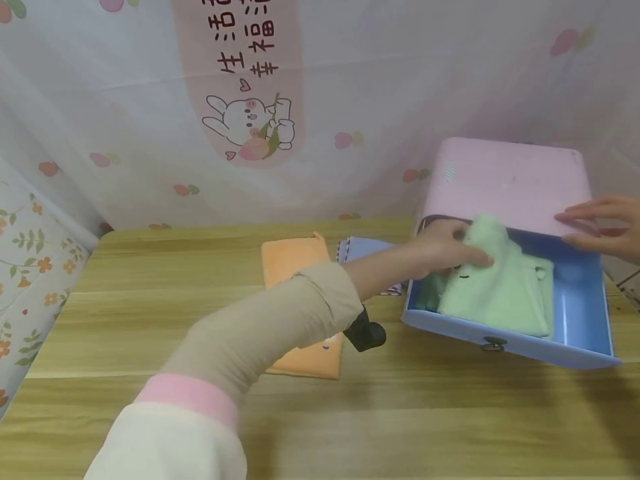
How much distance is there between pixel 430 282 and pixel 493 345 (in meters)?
0.100

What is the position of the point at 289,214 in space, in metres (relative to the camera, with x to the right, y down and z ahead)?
(-0.067, -0.062, 0.679)

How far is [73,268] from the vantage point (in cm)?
57.3

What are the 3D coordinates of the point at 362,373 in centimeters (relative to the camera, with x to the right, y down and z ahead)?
(6.3, 22.3, 47.9)

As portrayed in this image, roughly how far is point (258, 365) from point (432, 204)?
33.0 centimetres

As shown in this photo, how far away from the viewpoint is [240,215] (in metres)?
0.664

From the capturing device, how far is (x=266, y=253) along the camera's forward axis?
0.622 meters

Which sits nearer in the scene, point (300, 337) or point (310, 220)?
point (300, 337)

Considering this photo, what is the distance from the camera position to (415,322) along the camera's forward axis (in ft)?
1.211

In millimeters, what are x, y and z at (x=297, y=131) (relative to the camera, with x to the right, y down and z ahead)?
(-39, -204, 531)

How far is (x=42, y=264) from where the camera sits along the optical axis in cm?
50.5

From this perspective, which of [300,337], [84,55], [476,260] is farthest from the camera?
[84,55]

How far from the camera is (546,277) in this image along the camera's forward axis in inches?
16.09

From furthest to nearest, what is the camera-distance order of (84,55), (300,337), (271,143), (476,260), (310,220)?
(310,220) > (271,143) > (84,55) > (476,260) > (300,337)

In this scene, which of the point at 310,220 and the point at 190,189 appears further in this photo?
the point at 310,220

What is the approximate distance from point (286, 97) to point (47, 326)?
0.603 meters

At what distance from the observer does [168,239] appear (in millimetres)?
652

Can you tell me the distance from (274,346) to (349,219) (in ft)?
1.684

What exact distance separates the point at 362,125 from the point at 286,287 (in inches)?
15.57

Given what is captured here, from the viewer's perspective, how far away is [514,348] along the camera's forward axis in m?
0.366

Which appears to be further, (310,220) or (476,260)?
(310,220)

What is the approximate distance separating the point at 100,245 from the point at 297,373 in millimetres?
514

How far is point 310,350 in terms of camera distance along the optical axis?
1.608ft
